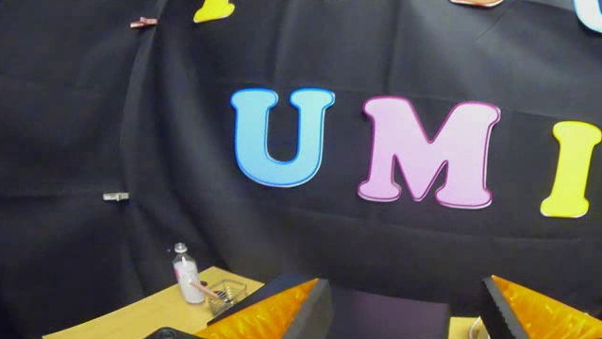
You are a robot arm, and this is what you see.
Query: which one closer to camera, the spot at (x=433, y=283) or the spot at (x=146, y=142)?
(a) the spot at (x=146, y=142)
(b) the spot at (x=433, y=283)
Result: (b) the spot at (x=433, y=283)
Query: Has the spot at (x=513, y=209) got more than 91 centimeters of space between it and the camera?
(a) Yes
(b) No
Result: (b) No
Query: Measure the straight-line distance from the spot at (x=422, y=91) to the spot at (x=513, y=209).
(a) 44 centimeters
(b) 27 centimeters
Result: (a) 44 centimeters
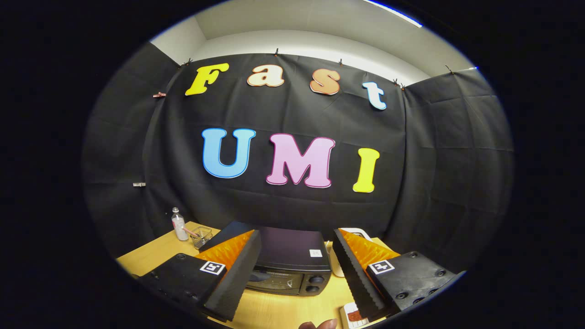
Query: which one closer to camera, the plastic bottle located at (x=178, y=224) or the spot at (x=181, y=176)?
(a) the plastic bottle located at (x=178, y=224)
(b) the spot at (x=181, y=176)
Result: (a) the plastic bottle located at (x=178, y=224)
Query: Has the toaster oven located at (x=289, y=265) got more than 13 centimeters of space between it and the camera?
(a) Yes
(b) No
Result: (a) Yes
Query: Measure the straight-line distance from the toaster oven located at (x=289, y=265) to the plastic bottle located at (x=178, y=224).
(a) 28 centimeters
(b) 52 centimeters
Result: (b) 52 centimeters
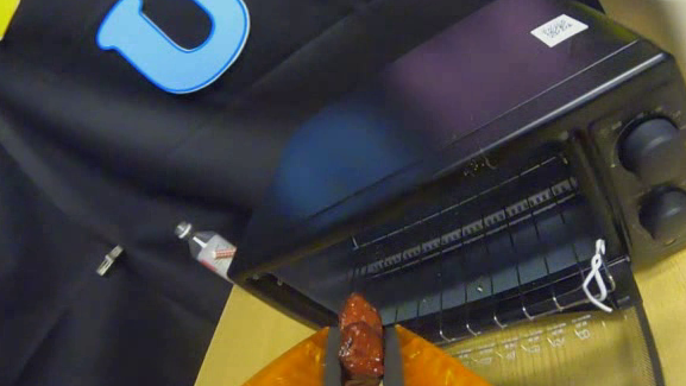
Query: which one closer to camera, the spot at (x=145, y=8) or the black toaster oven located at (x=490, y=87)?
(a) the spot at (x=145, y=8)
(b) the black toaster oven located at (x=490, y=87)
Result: (b) the black toaster oven located at (x=490, y=87)
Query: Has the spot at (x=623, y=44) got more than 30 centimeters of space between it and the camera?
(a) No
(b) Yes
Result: (a) No
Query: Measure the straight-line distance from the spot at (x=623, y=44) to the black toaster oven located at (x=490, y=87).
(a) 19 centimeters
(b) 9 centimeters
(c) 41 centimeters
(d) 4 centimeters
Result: (b) 9 centimeters
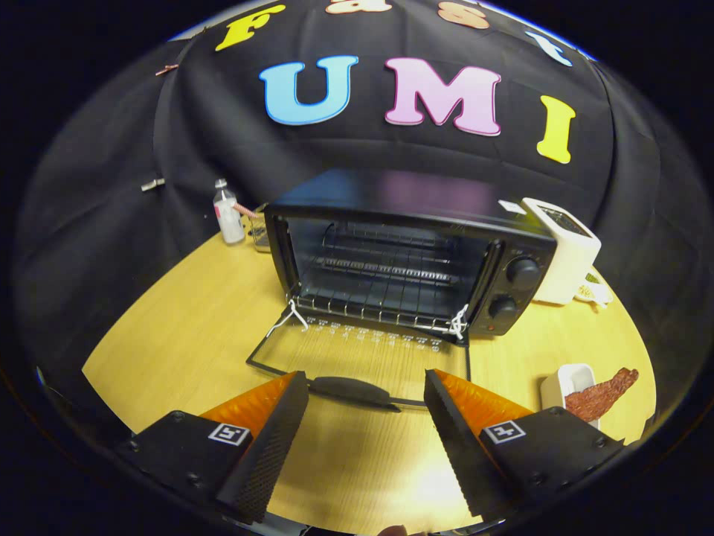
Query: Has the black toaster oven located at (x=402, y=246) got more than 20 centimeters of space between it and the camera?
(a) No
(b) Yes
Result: (b) Yes
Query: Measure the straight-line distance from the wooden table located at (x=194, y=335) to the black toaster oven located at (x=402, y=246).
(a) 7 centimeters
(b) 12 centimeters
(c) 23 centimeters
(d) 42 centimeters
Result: (d) 42 centimeters
